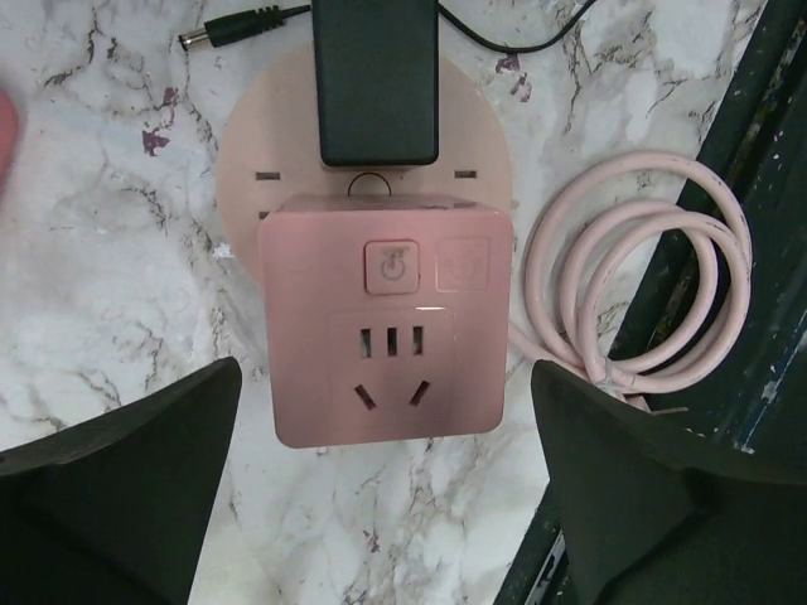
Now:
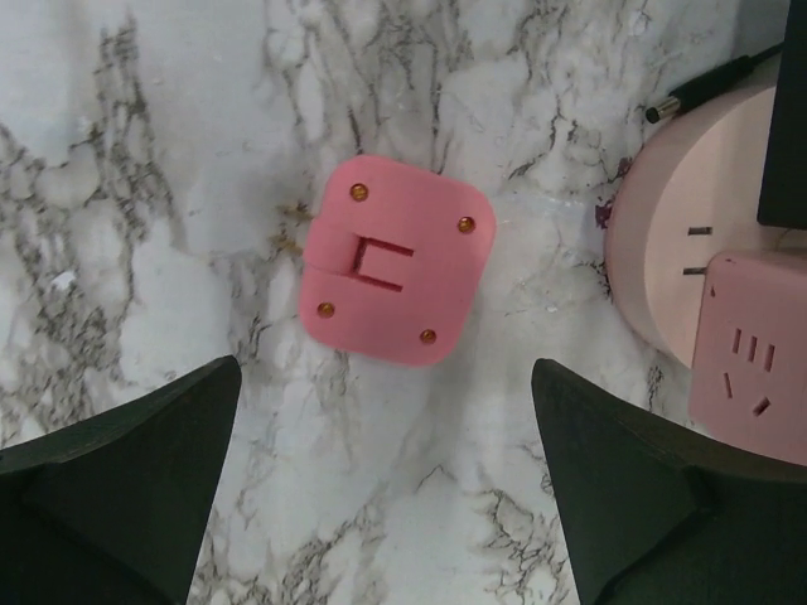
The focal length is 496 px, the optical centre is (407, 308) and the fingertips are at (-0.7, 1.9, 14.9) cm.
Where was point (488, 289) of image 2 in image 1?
[29, 198]
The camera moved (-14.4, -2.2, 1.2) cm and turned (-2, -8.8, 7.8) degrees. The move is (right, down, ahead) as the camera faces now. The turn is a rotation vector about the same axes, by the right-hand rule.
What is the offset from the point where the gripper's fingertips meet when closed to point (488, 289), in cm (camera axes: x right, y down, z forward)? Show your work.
Match in image 1: (29, 198)
Lens distortion: small
Without the rotation = (29, 198) rotated by (2, 8.8, -7.8) degrees = (125, 234)
Disparity in x = 125 - 488 = -363 px
Pixels from centre = 125 - 407 = -282 px
Depth = (focal length * move right - pixels from centre * move ahead) / disparity = (496 * (-14.4) - (-282) * 1.2) / (-363) = (-7142.4 - (-338.4)) / (-363) = -6804 / (-363) = 18.7 cm
Right of the camera = (x - centre x) * depth / focal length = (488 - 407) * 18.7 / 496 = 3.1 cm
Down from the camera = (y - centre y) * depth / focal length = (289 - 308) * 18.7 / 496 = -0.7 cm
Offset = (right, down, depth) - fingertips = (3.1, -0.7, 18.7) - (-0.7, 1.9, 14.9) = (3.8, -2.6, 3.8) cm
Would closing now pinch that exact spot? no
